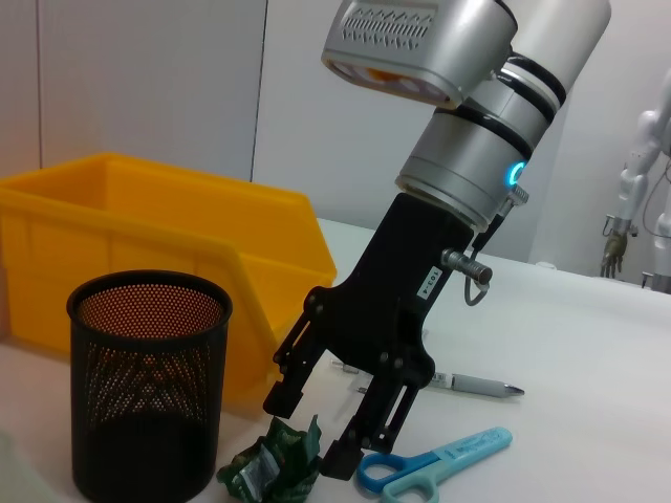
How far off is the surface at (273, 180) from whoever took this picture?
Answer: 87.7 cm
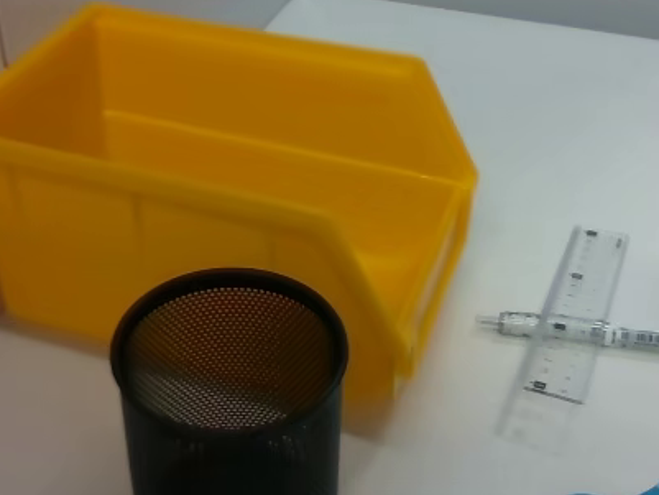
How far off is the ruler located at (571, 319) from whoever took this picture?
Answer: 50.8 cm
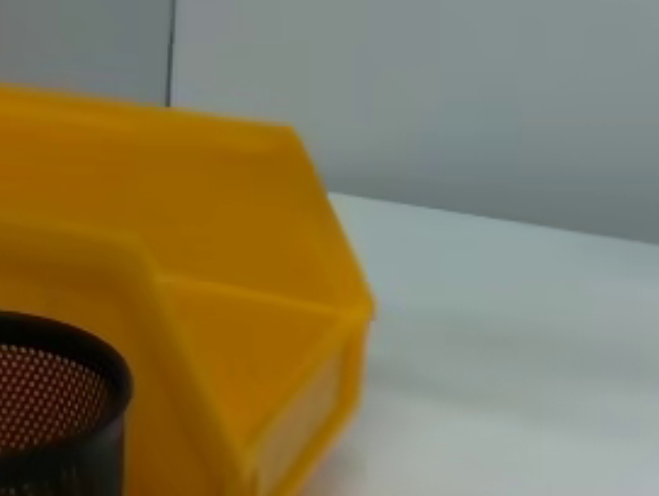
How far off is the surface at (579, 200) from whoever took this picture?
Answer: 88.5 cm
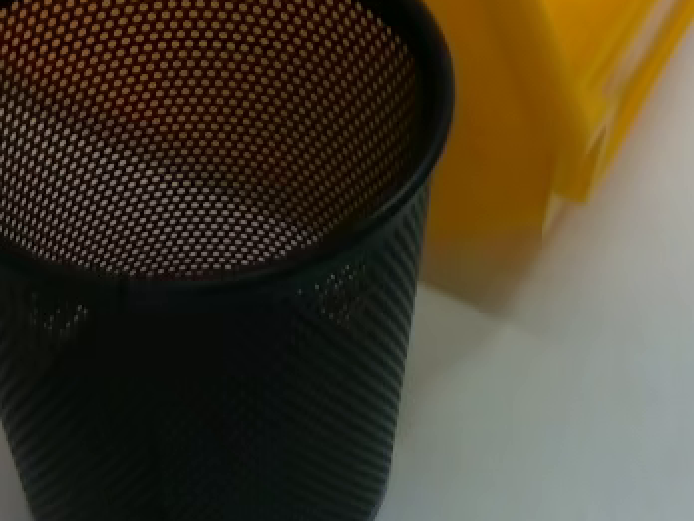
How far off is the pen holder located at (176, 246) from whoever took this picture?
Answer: 26.5 cm
